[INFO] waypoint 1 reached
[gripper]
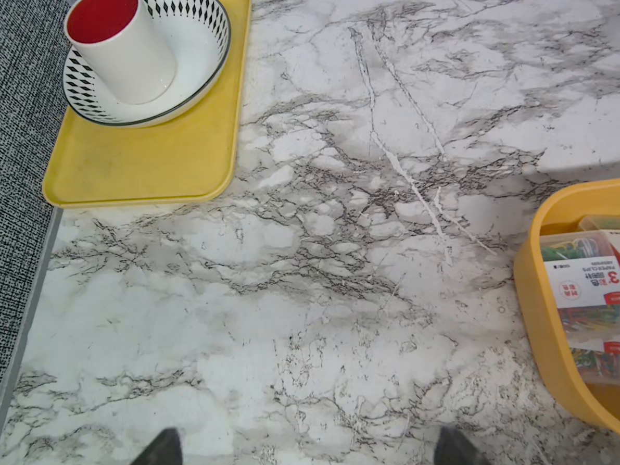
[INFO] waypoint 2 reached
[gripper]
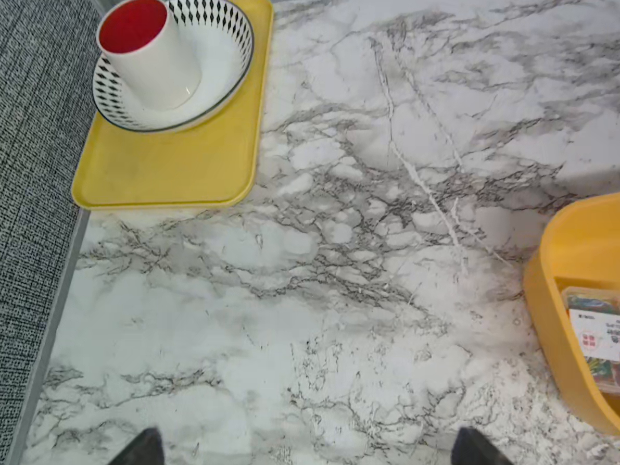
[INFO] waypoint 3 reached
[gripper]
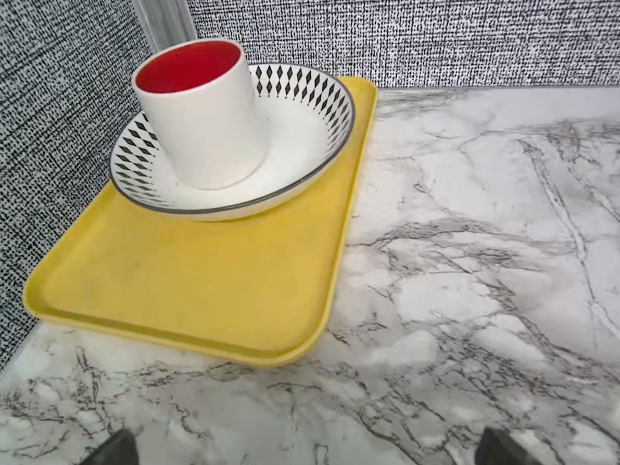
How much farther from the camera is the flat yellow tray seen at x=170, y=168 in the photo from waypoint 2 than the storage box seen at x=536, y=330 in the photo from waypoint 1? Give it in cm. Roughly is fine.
15cm
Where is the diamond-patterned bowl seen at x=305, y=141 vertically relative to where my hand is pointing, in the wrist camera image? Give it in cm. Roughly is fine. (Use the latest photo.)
up: 3cm
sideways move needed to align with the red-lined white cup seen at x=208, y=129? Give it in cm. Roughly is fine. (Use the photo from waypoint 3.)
left: 6cm
